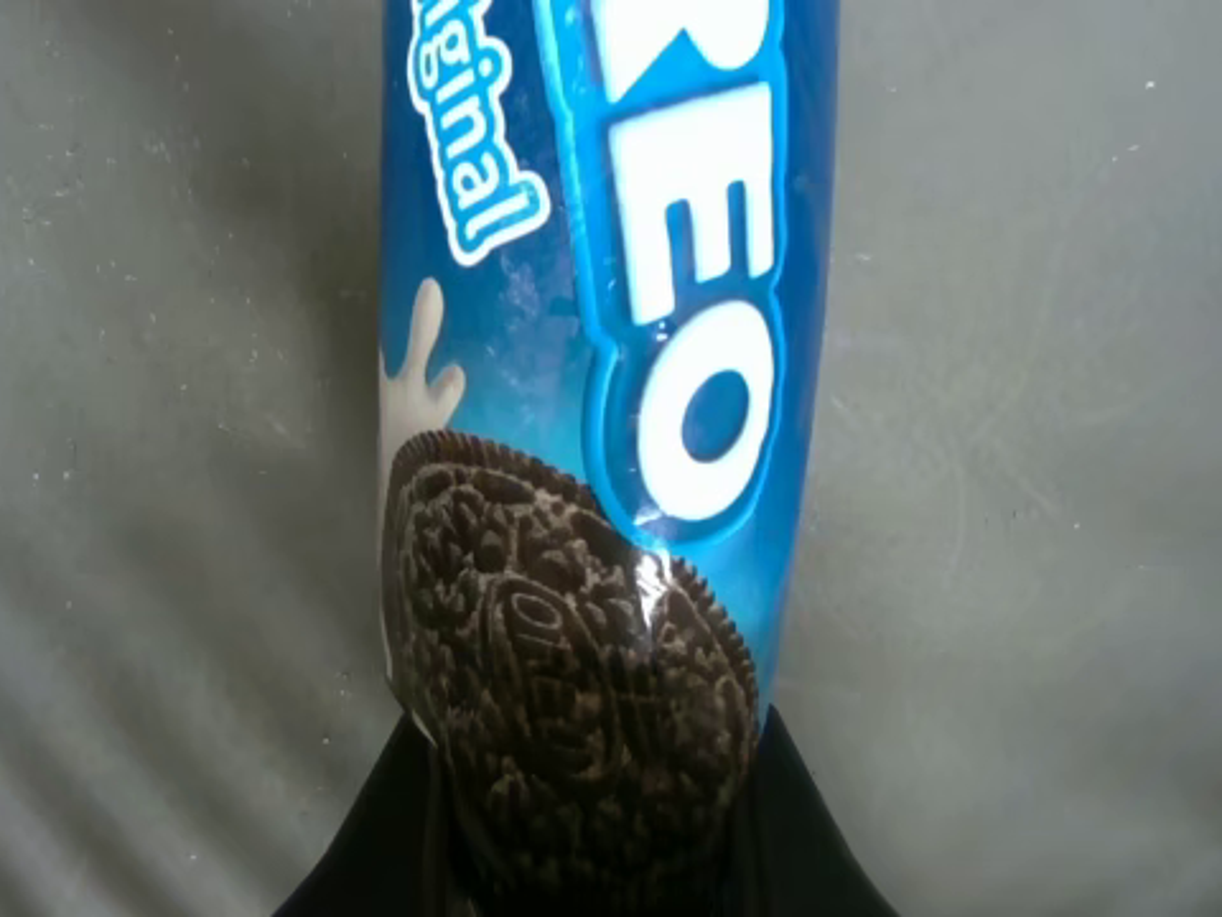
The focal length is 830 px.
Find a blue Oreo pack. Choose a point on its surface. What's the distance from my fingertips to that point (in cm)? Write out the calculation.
Where the fingertips would meet: at (570, 754), depth ≈ 9.5 cm
Blue Oreo pack: at (612, 126), depth ≈ 6.4 cm
Ahead = object depth − fingertip depth = 6.4 − 9.5 = -3.1 cm
Right of the fingertips ≈ 0.4 cm
Down from the fingertips ≈ -6.0 cm
Straight-line distance = √(ahead² + right² + down²) = √((-3.1)² + 0.4² + (-6.0)²) = 6.8 cm
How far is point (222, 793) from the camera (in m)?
0.12
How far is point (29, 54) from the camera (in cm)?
10.3
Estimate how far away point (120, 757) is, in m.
0.12
